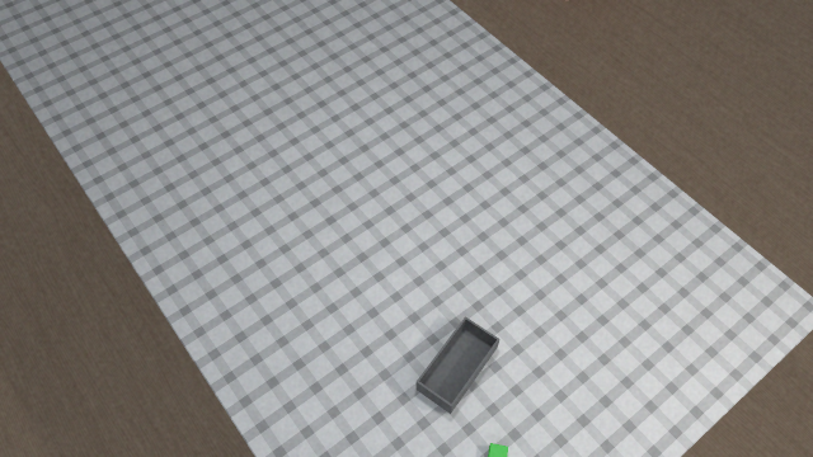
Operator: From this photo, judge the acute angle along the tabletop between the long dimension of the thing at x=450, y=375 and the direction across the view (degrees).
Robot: 54 degrees
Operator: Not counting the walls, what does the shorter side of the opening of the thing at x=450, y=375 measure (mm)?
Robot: 62 millimeters
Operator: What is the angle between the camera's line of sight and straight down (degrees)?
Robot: 32 degrees
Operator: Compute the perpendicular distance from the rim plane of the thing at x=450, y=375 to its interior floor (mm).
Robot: 34 millimeters
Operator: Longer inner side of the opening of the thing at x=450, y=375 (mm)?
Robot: 134 millimeters
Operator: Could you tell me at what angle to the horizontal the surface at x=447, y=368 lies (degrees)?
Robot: 0 degrees
